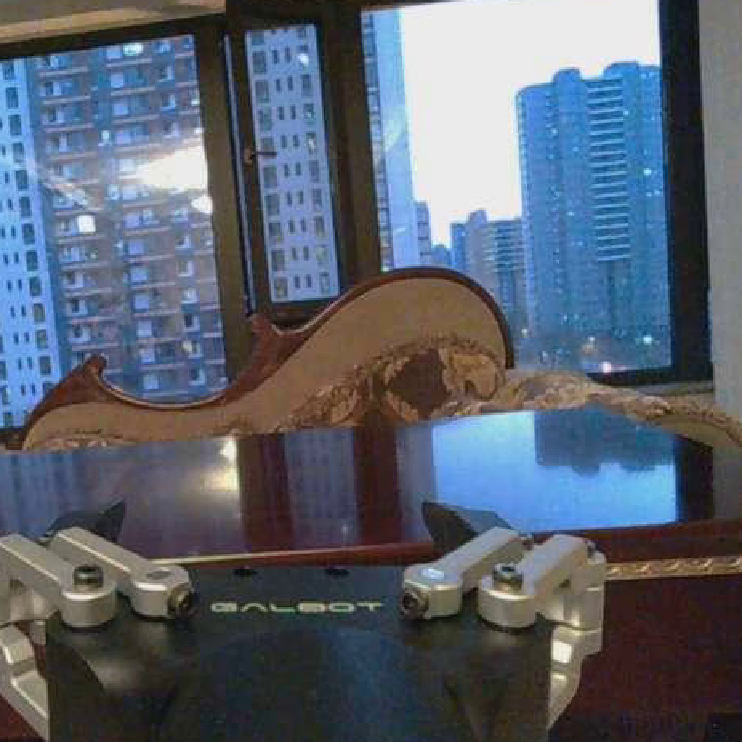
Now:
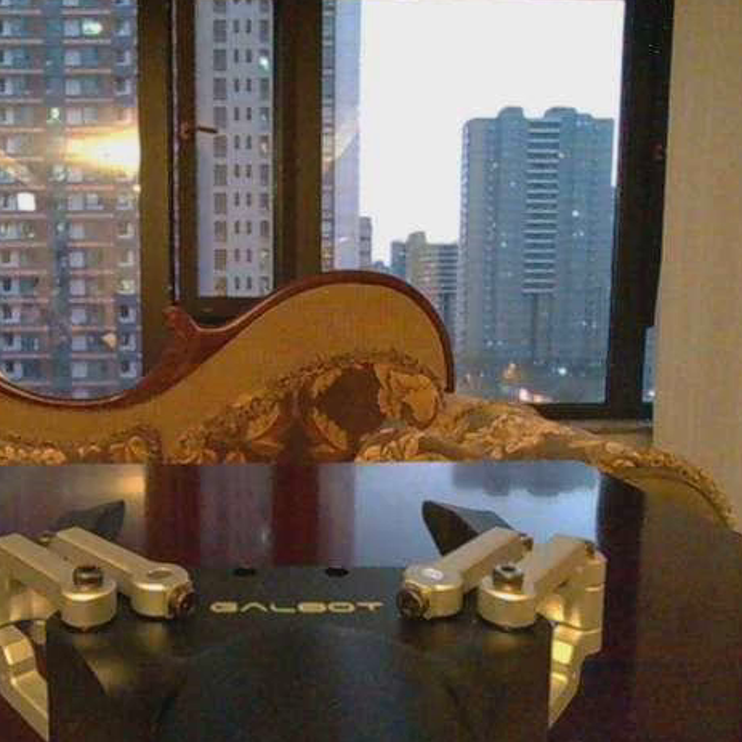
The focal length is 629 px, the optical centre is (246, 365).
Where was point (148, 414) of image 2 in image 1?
[243, 409]
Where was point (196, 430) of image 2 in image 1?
[286, 419]
